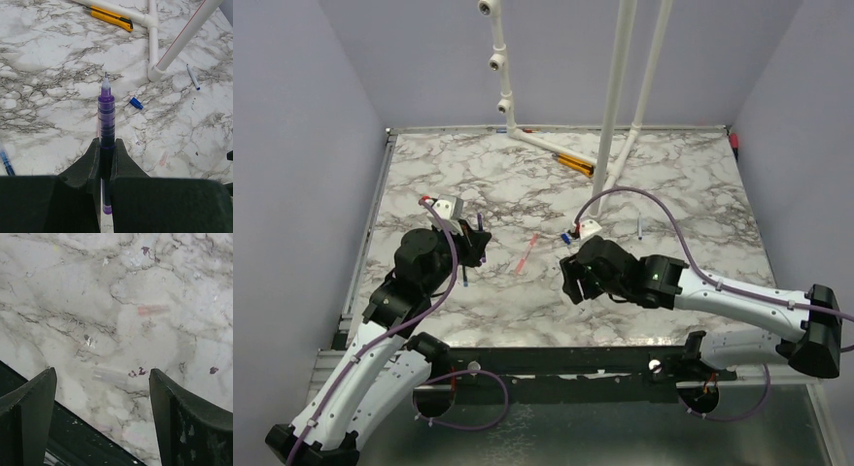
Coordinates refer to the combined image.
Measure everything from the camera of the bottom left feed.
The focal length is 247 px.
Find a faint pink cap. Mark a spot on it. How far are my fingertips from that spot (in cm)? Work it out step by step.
Where the fingertips would meet: at (101, 375), depth ≈ 14.9 cm
Faint pink cap: at (152, 309), depth ≈ 27.6 cm
Ahead = object depth - fingertip depth = 27.6 - 14.9 = 12.7 cm
Right of the fingertips ≈ 5.2 cm
Down from the fingertips ≈ -5.7 cm
Straight-line distance = √(ahead² + right² + down²) = √(12.7² + 5.2² + (-5.7)²) = 14.9 cm
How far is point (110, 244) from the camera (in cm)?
27.6
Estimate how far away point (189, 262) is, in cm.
26.3
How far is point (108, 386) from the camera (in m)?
0.295
